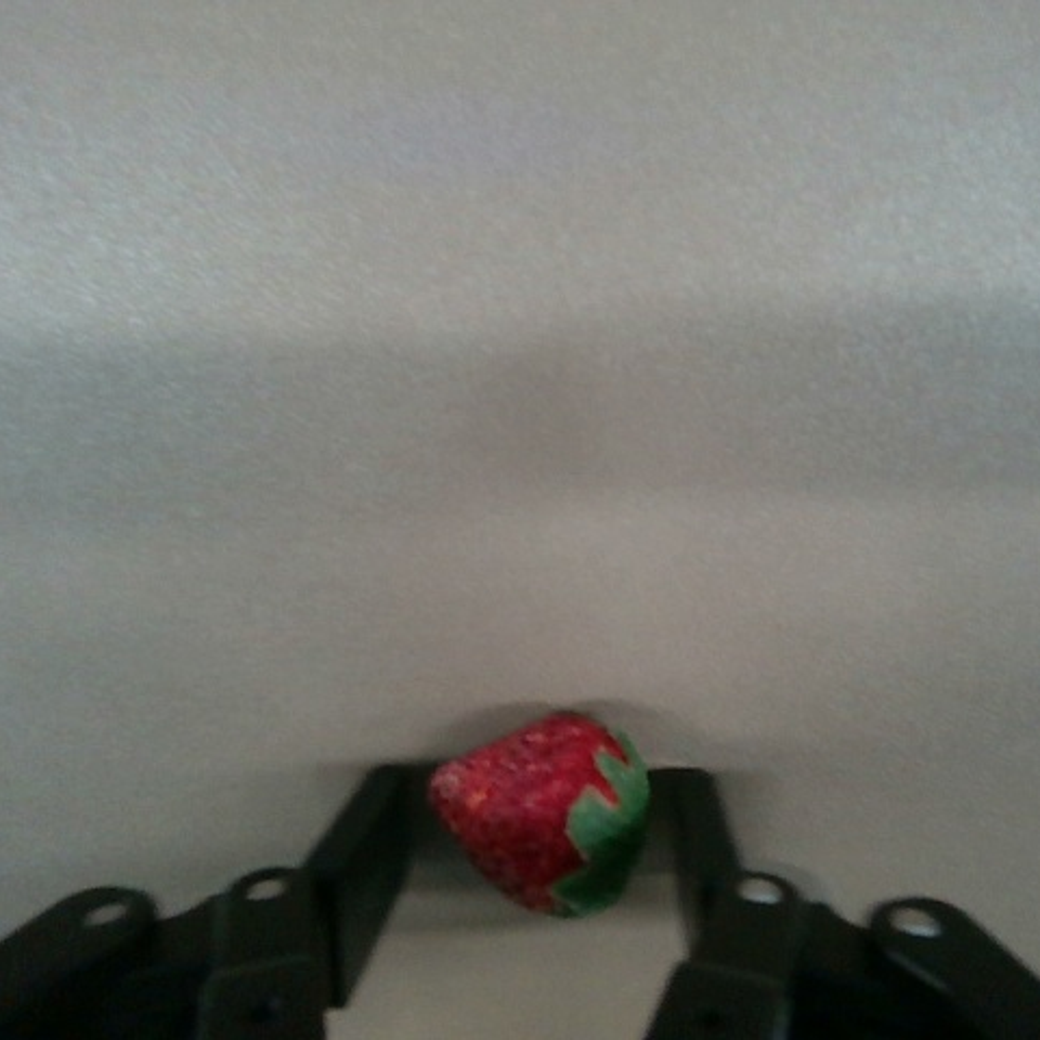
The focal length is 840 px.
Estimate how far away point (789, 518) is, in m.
0.138
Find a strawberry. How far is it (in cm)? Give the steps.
Pixel: (540, 811)
Opposite edges: (512, 730), (596, 911)
Span in pixels = sqrt((596 - 512)^2 + (911 - 730)^2) = 200 px
Actual span ≈ 3.2 cm
Distance = focal length * actual span / span in pixels = 840 * 3.2 / 200 = 13.4 cm
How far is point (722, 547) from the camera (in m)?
0.139
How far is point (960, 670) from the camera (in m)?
0.144
